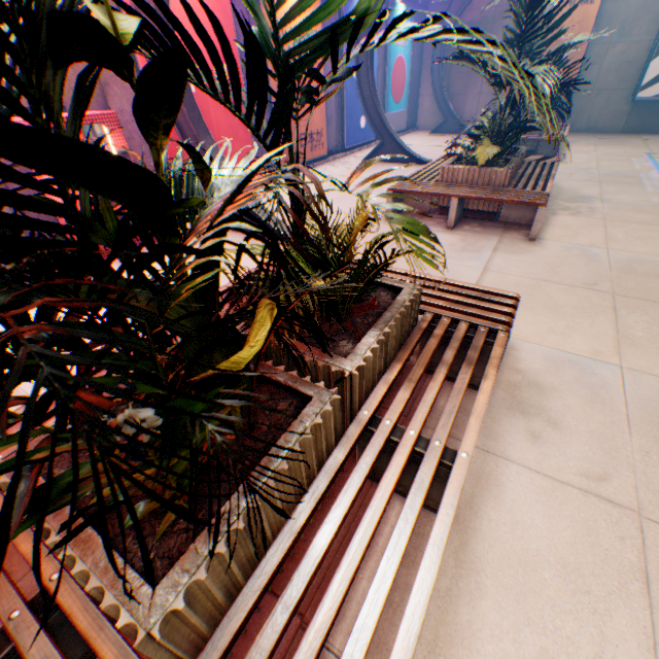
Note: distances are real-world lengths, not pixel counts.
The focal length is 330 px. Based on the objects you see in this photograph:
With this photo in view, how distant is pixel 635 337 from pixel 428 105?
18093mm

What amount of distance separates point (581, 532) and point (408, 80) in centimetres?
1848

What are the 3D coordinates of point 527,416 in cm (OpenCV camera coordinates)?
(160, 70, 266)

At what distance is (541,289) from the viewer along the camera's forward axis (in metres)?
4.21

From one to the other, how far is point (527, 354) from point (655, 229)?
473 cm

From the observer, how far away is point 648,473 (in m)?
2.25

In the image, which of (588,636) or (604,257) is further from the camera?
(604,257)

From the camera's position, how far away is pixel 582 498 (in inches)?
84.0

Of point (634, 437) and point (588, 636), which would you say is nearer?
point (588, 636)

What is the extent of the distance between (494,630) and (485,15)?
20.5 metres

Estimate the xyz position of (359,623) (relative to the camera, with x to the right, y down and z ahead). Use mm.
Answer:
(112, 1088, 1220)

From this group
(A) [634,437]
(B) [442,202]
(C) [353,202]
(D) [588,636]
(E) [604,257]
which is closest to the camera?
(D) [588,636]

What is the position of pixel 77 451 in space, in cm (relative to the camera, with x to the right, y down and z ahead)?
(-53, 26, 69)

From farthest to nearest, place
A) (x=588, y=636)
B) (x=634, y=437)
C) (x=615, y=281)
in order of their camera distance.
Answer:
(x=615, y=281), (x=634, y=437), (x=588, y=636)

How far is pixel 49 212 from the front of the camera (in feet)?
2.63

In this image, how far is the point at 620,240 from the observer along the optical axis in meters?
5.31

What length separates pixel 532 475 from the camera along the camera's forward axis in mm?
2273

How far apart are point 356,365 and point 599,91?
750 inches

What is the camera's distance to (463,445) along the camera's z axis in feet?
5.88

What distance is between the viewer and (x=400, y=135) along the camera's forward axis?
52.9 ft

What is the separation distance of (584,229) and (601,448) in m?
4.91

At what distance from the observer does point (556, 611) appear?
1.69 m
